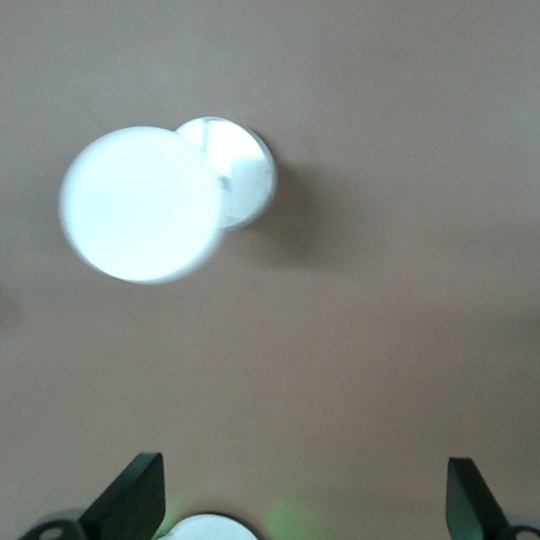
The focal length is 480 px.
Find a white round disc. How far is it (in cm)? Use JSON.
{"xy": [140, 210], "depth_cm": 34.8}
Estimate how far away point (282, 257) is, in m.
0.576
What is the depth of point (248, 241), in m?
0.573
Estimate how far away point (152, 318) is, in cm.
61.0
